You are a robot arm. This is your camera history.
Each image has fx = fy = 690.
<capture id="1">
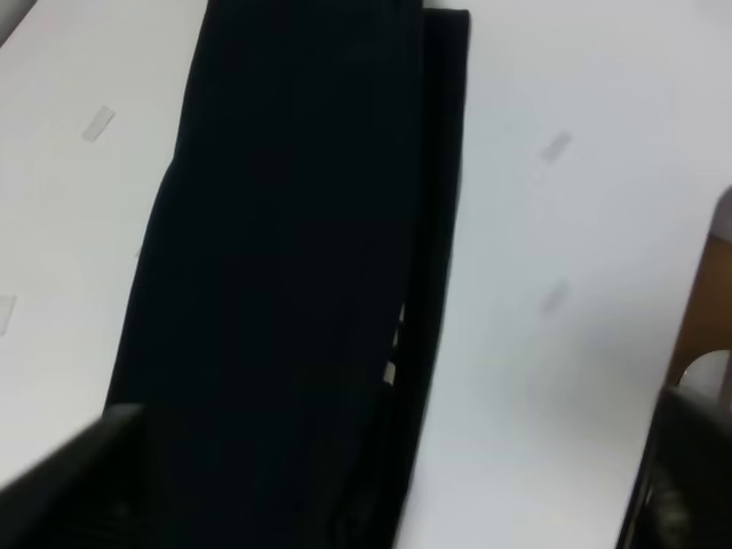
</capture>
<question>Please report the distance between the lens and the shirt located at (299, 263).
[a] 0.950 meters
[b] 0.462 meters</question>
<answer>b</answer>
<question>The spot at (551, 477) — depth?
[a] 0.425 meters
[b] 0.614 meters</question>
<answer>a</answer>
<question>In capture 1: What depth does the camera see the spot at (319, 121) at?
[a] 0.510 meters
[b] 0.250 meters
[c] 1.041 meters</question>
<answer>a</answer>
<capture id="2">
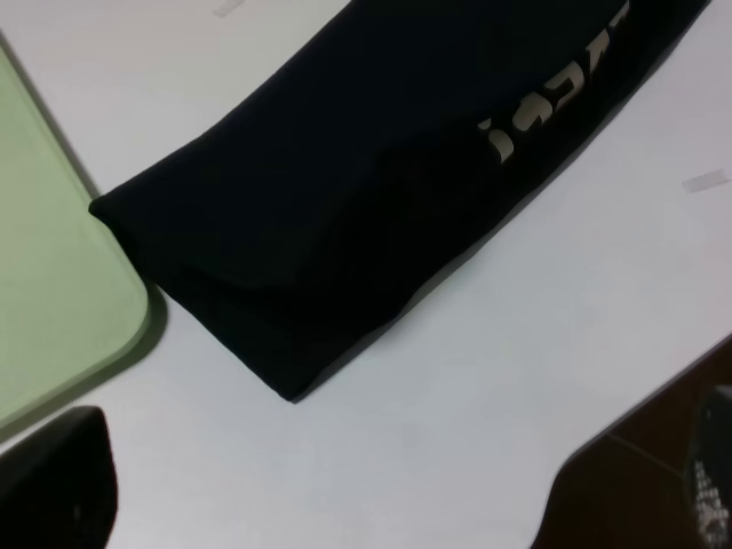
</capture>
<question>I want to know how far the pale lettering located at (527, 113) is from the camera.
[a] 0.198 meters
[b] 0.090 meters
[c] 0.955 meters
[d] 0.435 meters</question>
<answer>d</answer>
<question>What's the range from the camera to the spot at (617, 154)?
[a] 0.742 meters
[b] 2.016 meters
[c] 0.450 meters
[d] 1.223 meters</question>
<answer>c</answer>
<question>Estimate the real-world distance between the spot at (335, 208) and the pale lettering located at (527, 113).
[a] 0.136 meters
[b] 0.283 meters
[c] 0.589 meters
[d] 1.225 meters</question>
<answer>a</answer>
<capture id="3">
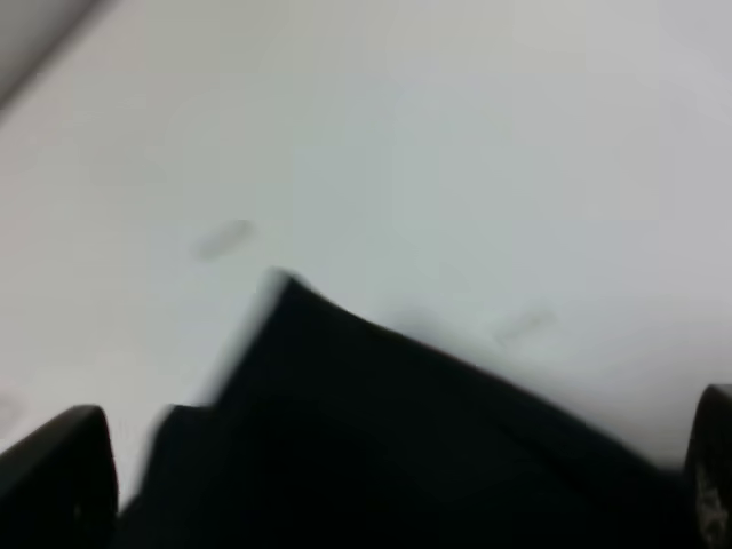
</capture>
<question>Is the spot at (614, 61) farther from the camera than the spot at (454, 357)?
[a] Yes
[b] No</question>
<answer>a</answer>
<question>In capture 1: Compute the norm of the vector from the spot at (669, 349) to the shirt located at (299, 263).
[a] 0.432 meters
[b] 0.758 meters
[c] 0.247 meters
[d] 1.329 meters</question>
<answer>c</answer>
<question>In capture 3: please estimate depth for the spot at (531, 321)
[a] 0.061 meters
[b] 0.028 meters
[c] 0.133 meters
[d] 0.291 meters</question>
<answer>d</answer>
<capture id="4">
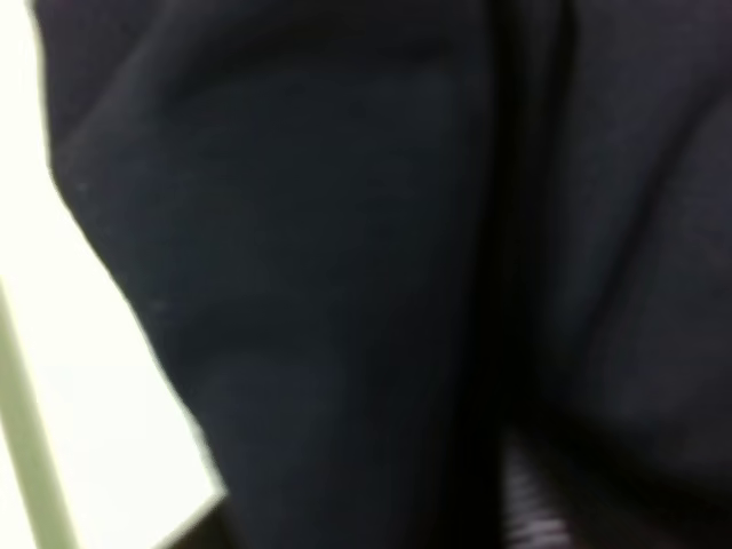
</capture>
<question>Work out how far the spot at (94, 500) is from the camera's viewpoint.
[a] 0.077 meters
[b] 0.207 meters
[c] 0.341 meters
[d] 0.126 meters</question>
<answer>b</answer>
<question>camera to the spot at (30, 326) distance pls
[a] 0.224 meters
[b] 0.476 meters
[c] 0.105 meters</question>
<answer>a</answer>
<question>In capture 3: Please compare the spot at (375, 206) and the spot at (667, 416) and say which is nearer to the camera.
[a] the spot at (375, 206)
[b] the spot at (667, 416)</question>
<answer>b</answer>
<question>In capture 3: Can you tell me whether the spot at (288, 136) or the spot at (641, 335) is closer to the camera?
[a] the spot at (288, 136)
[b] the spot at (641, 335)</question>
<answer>b</answer>
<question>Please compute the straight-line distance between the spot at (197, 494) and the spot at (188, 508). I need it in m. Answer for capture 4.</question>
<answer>0.005 meters</answer>
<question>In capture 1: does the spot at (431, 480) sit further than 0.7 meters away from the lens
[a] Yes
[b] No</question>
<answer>b</answer>
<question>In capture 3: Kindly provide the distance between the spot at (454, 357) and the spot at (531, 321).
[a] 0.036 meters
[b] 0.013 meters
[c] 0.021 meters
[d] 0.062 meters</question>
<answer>a</answer>
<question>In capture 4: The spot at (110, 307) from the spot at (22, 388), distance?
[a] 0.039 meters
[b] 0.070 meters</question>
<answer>a</answer>
